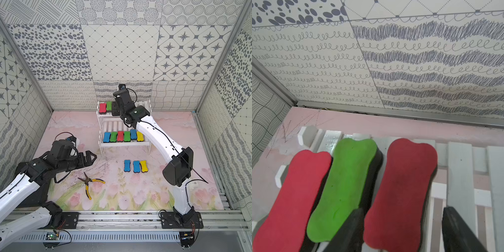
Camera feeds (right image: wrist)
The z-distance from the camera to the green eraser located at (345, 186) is 0.126 m.
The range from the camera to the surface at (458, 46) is 0.303 m.
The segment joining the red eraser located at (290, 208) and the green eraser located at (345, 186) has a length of 0.042 m.
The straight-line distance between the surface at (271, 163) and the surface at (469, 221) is 0.598 m.
